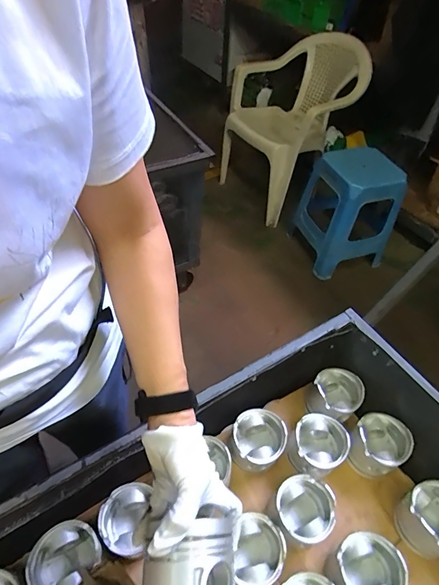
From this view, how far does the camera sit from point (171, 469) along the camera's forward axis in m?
0.368

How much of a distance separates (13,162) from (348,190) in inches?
54.12

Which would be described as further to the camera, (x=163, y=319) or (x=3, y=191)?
(x=163, y=319)

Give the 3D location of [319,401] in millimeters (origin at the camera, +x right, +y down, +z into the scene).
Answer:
(189, 207, 689)

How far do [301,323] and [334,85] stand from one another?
3.487ft

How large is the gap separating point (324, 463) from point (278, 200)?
4.381ft

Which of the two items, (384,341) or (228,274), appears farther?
(228,274)

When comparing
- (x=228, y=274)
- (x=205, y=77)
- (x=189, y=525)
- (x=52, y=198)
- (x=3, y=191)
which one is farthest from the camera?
(x=205, y=77)

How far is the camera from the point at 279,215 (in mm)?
1769

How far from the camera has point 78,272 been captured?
0.345 m

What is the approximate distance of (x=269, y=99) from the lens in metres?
2.088

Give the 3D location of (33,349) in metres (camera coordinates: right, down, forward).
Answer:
(-0.167, 0.052, 0.327)

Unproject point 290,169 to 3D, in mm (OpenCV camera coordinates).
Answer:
(306, -529, 1569)

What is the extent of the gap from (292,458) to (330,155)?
1230 mm

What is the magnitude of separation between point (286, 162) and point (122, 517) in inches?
55.00

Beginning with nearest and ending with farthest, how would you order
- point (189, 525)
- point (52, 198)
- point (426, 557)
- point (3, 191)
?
1. point (3, 191)
2. point (52, 198)
3. point (189, 525)
4. point (426, 557)

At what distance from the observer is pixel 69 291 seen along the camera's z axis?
342 mm

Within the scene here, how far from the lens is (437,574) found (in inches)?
22.45

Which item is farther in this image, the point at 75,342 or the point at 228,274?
the point at 228,274

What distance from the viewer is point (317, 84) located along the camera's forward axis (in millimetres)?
1652

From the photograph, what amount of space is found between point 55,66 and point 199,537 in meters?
0.405

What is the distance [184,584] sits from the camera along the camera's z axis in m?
0.341

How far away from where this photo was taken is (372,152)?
1560 millimetres
